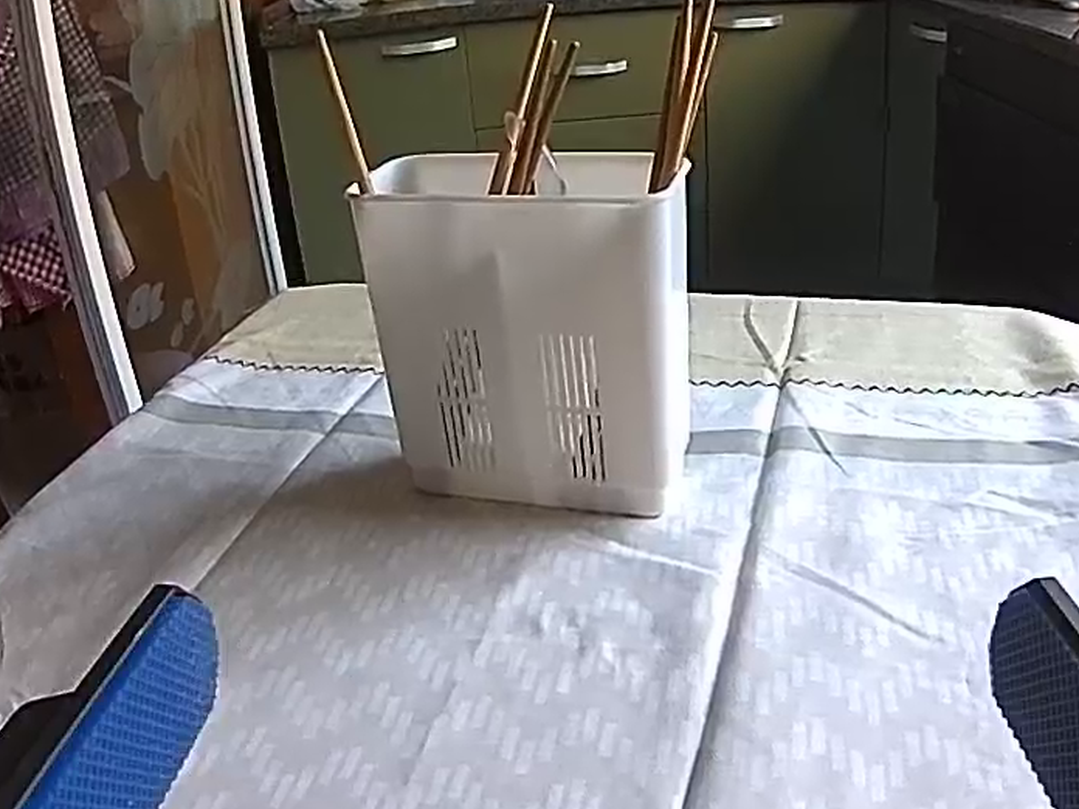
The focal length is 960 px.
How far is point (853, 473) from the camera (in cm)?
45.2
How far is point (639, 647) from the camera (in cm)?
36.2
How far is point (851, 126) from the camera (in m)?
1.91
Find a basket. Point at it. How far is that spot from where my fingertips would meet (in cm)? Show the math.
Where the fingertips would meet: pixel (599, 600), depth ≈ 12.9 cm
Basket: pixel (526, 316), depth ≈ 39.9 cm
Forward = object depth - fingertip depth = 39.9 - 12.9 = 27.0 cm
Right of the fingertips ≈ -2.8 cm
Down from the fingertips ≈ -4.5 cm
Distance = √(forward² + right² + down²) = √(27.0² + (-2.8)² + (-4.5)²) = 27.5 cm
